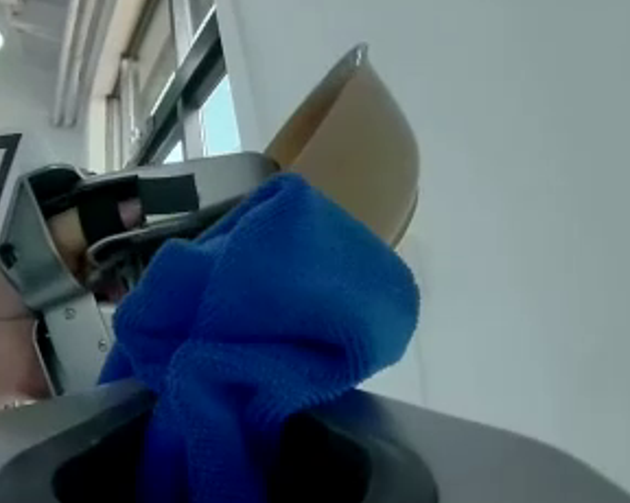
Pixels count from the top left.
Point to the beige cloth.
Not found.
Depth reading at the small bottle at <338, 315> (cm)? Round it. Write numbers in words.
Not in view.
